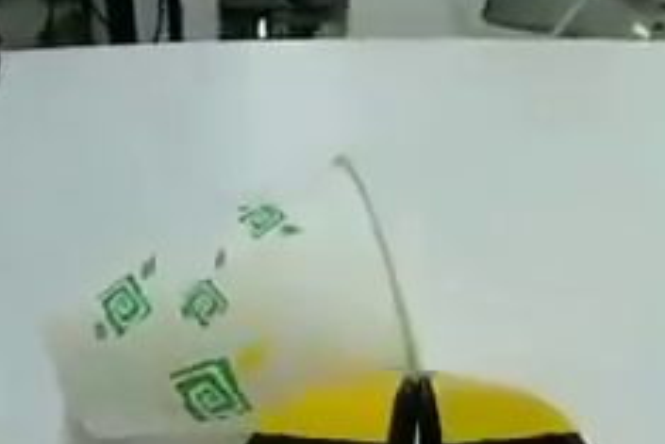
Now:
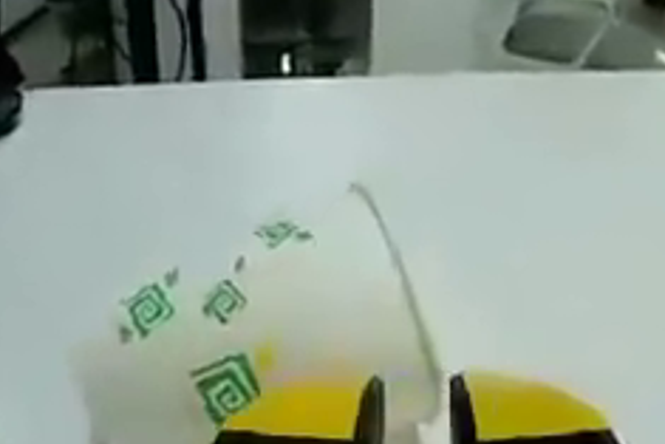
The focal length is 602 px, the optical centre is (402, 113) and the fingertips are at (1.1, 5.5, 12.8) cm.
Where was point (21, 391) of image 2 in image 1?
out of view
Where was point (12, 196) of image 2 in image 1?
out of view
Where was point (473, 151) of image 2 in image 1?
[455, 115]
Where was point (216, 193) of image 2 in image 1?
[194, 160]
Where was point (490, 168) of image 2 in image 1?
[472, 133]
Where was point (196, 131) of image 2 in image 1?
[173, 94]
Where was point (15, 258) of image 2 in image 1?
out of view
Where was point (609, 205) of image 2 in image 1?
[592, 173]
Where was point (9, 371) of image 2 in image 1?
out of view
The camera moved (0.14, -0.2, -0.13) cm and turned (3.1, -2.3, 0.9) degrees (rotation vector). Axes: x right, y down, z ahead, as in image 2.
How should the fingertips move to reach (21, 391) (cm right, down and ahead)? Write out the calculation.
Same point in image 1: out of view, so can't triangulate
Depth by eye ≈ 15.5 cm
Right of the camera ≈ -12.8 cm
Down from the camera ≈ 9.3 cm
Offset = (right, down, depth) − fingertips = (-12.8, 9.3, 15.5) − (1.1, 5.5, 12.8) = (-13.9, 3.8, 2.7) cm
Would the fingertips close on that exact spot? no
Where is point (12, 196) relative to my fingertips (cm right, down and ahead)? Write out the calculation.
Same point in image 1: out of view, so can't triangulate
Depth by eye ≈ 26.6 cm
Right of the camera ≈ -20.5 cm
Down from the camera ≈ 4.4 cm
Offset = (right, down, depth) − fingertips = (-20.5, 4.4, 26.6) − (1.1, 5.5, 12.8) = (-21.6, -1.1, 13.8) cm
Would the fingertips close on that exact spot? no
